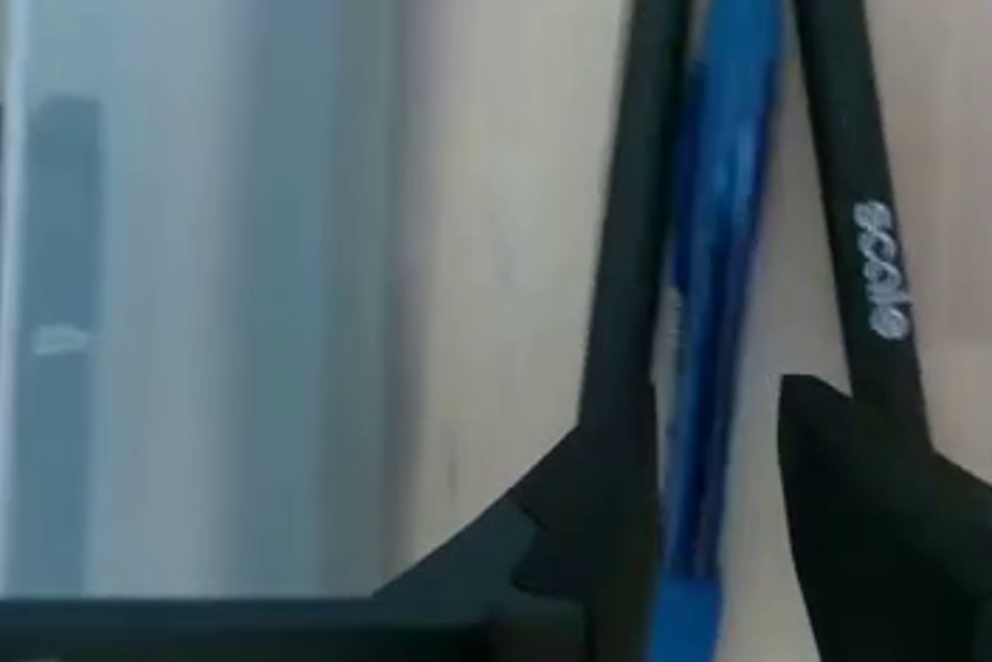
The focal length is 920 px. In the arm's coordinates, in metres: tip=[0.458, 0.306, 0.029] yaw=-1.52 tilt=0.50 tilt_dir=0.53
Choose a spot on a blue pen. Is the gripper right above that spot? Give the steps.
Blue pen: at (711, 226)
Going straight down, the gripper lands at: (727, 412)
Offset right in the image ≈ -0.001 m
Offset up in the image ≈ 0.025 m
Image right, in the arm's axes = (cos(yaw), sin(yaw)) = (cos(-1.52), sin(-1.52)) = (0.051, -0.999)
Image up, in the arm's axes = (-sin(yaw), cos(yaw)) = (0.999, 0.051)
Move = offset right * image right + offset up * image up = -0.001 * (0.051, -0.999) + 0.025 * (0.999, 0.051) = (0.025, 0.002) m
Target = tip + move = (0.458, 0.306) + (0.025, 0.002) = (0.483, 0.308) m
Length of the move = sqrt(0.025^2 + 0.002^2) = 0.025 m
Lined up (within 0.02 m)? 0.025 >= 0.02, so no
